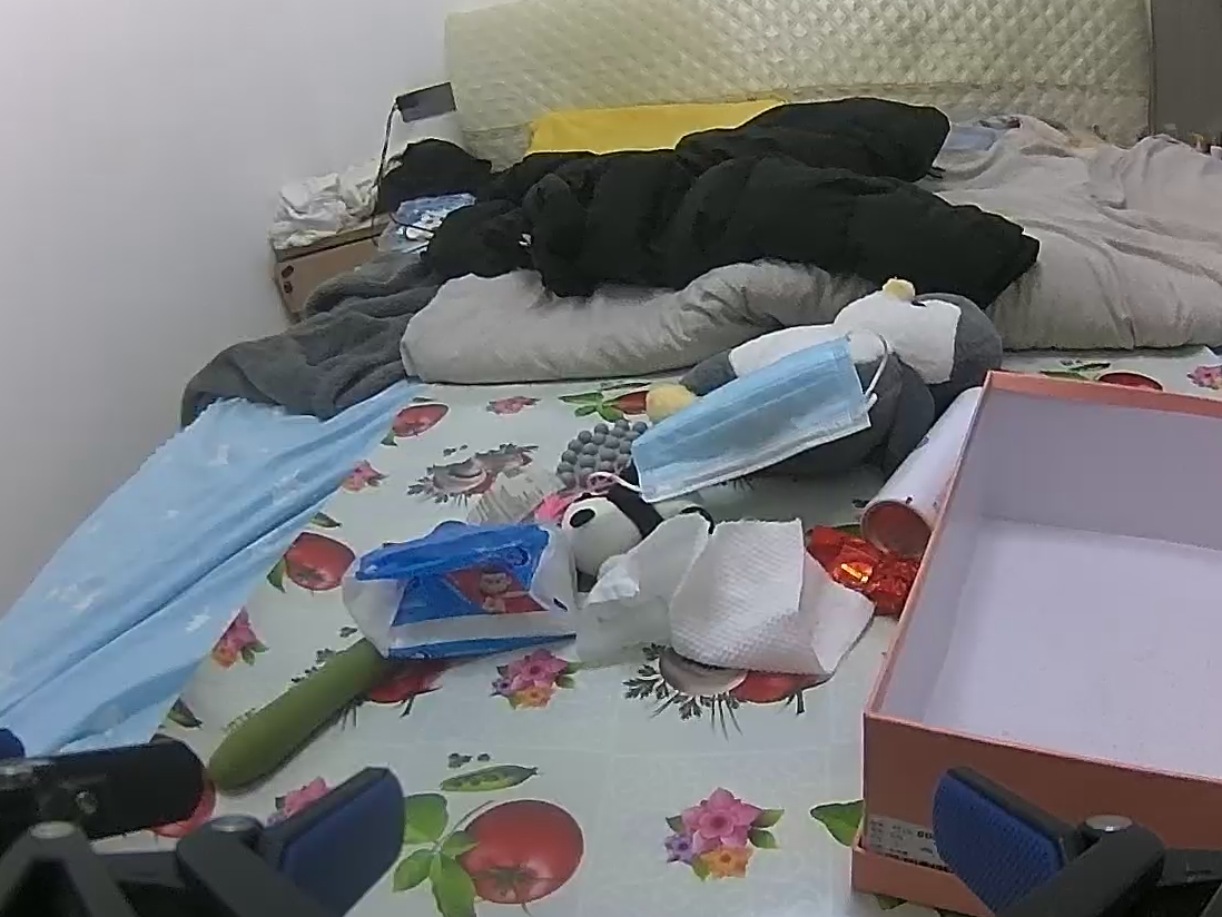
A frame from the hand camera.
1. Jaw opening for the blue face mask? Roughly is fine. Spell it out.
three inches
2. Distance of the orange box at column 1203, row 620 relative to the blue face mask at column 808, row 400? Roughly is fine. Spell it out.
twelve inches
